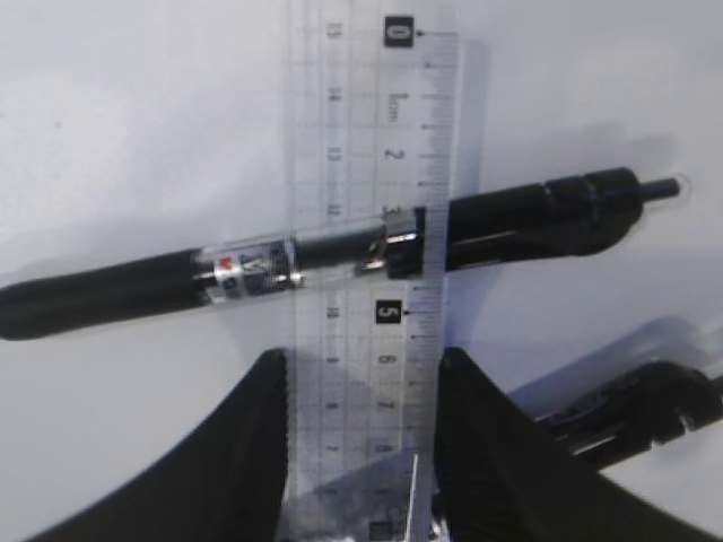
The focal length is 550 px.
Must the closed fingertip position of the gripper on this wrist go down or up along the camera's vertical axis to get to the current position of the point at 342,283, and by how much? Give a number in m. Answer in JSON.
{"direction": "up", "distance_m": 0.019}

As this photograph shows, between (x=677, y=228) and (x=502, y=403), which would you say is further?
(x=677, y=228)

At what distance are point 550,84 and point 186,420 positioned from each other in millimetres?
104

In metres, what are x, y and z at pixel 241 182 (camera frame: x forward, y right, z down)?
(0.110, -0.024, -0.013)

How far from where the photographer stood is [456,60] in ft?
0.34

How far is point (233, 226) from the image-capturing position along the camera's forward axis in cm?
11.2

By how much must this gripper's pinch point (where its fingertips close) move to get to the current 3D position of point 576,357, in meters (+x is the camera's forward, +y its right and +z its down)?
(0.002, 0.048, -0.002)

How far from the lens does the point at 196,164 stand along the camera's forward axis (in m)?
0.11

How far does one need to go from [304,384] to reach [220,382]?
0.02m

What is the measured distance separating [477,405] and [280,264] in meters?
0.04

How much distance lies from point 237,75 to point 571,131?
0.07 m

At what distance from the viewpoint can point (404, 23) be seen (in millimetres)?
103

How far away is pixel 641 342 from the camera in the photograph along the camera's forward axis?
12.3cm

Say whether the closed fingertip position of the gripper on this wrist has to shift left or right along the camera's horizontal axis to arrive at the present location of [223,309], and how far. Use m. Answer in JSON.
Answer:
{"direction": "left", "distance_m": 0.028}

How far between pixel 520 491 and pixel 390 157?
0.06m

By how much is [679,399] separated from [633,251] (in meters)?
0.03

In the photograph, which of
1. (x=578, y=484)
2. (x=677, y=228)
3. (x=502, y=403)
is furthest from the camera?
(x=677, y=228)

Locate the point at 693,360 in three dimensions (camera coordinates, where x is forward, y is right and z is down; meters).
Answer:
(0.125, 0.073, 0.025)

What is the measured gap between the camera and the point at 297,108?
4.19 inches

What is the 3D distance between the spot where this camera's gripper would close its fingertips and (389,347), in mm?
11

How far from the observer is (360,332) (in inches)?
4.47

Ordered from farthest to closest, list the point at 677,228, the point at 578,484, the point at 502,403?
the point at 677,228 > the point at 502,403 > the point at 578,484

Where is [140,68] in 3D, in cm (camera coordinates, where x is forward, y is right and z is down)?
(10.4, -4.2, -3.4)

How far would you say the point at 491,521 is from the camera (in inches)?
2.95

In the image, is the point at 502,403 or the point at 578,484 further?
the point at 502,403

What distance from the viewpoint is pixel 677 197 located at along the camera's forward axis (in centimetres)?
11.5
